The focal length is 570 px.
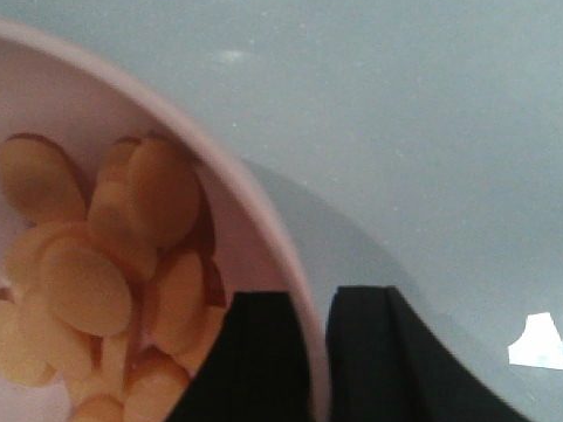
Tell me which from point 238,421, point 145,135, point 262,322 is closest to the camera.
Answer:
point 238,421

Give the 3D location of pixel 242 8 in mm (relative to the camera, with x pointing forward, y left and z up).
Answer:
(144, 10, 51)

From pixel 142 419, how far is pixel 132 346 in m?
0.017

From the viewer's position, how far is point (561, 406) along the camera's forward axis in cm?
14.3

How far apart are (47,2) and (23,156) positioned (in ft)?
0.158

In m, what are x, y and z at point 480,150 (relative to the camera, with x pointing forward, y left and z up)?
(0.136, -0.048, 0.015)

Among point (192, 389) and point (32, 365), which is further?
point (32, 365)

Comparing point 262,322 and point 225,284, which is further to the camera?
point 225,284

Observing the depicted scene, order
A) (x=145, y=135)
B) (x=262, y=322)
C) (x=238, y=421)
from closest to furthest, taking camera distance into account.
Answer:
1. (x=238, y=421)
2. (x=262, y=322)
3. (x=145, y=135)

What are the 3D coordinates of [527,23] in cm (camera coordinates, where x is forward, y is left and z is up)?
(12.8, -5.6, 4.3)

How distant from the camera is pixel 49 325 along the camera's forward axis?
0.489 feet

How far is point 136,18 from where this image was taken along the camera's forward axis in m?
0.151

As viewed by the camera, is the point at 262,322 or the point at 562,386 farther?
the point at 562,386

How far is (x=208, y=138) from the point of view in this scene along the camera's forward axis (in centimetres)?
14.1

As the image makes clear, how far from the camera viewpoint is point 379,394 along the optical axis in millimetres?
81

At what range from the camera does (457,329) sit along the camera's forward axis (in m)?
0.146

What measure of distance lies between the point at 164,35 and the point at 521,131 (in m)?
0.093

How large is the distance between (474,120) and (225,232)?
65 mm

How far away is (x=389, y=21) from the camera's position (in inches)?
5.34

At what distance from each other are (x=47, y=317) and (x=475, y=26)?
12.5cm

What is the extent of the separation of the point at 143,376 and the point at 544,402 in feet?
0.322

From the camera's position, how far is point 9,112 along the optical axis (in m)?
0.131

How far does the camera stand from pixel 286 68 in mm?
144
